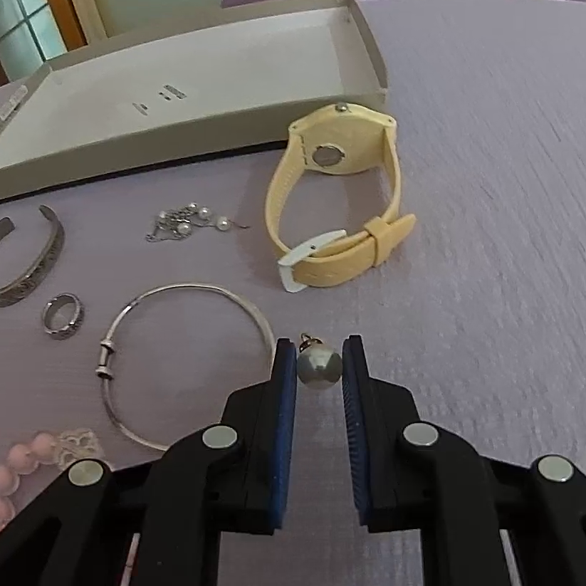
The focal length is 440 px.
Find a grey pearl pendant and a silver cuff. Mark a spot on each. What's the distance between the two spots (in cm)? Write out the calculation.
Grey pearl pendant: at (318, 364), depth ≈ 12.5 cm
Silver cuff: at (18, 290), depth ≈ 17.8 cm
Difference across the image ≈ 14.8 cm
Depth difference = 17.8 − 12.5 = 5.3 cm
Distance = √(difference across the image² + depth difference²) = √(14.8² + 5.3²) = 15.7 cm
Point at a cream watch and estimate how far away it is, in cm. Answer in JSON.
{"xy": [338, 139], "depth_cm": 18.9}
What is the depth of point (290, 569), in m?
0.101
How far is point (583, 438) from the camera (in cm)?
11.4
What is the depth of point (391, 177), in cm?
17.7
